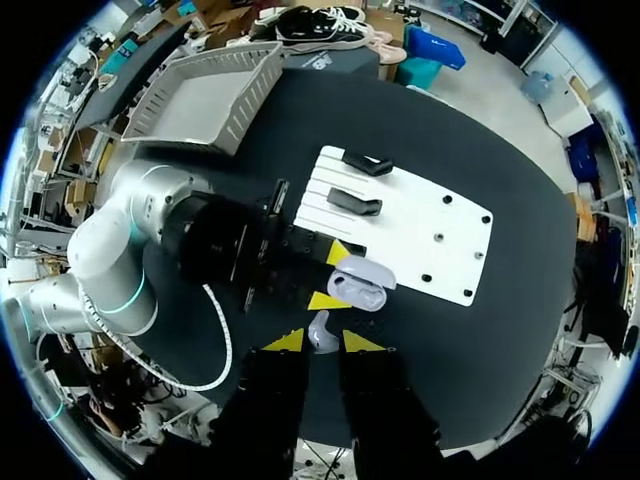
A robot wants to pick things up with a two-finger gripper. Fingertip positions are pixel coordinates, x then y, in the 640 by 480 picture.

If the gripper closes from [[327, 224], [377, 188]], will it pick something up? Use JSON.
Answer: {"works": false, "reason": "blocked"}

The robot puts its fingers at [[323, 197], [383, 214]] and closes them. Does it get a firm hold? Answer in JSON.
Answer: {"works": true}

